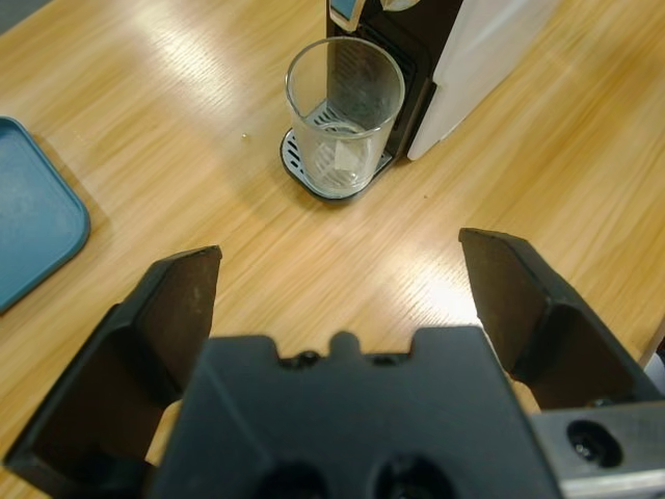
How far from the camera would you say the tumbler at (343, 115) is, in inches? 10.6in.
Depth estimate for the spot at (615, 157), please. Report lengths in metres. Around 0.316m.
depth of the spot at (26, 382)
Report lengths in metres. Maybe 0.235m.
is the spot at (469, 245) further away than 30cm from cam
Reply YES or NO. NO.
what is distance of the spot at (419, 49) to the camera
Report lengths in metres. The spot at (419, 49) sits about 0.178m away.
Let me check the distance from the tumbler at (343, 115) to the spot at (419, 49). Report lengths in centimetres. It's about 10.1cm.
